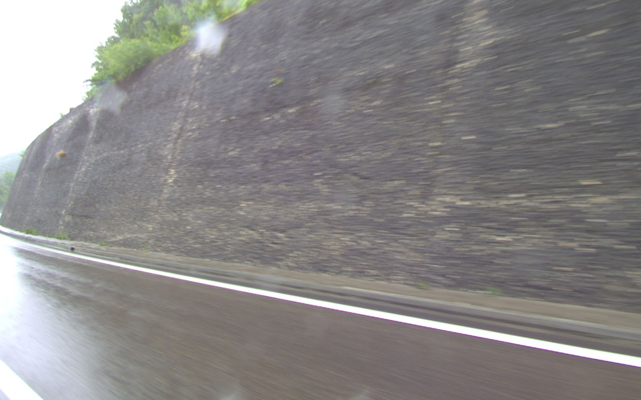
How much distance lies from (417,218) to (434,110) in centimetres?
205

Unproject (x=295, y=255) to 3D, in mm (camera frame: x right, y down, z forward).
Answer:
(-565, 1181, 8884)

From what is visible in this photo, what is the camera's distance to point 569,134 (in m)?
6.15

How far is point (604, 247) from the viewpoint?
554cm

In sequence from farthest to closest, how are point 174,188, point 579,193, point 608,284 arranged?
point 174,188 > point 579,193 > point 608,284

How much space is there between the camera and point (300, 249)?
28.8 feet

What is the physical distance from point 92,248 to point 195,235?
21.9 feet

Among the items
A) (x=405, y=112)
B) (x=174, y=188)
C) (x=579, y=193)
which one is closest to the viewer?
(x=579, y=193)

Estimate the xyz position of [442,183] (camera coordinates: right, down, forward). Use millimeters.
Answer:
(2123, -276, 7186)

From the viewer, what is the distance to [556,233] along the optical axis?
590 centimetres

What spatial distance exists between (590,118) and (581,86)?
0.52m

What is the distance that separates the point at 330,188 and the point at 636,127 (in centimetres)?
515

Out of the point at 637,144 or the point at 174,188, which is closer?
the point at 637,144

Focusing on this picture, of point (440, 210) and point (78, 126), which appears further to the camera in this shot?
point (78, 126)

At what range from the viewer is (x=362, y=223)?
7945mm

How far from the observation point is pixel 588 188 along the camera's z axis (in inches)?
229

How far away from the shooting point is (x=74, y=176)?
2096 cm

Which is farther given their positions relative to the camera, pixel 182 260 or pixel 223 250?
pixel 182 260

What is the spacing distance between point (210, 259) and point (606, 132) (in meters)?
8.87

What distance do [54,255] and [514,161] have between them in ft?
48.0

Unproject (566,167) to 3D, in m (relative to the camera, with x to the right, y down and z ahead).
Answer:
(3.57, -0.46, 6.05)

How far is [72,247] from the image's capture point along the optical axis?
15771 mm

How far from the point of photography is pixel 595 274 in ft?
18.0
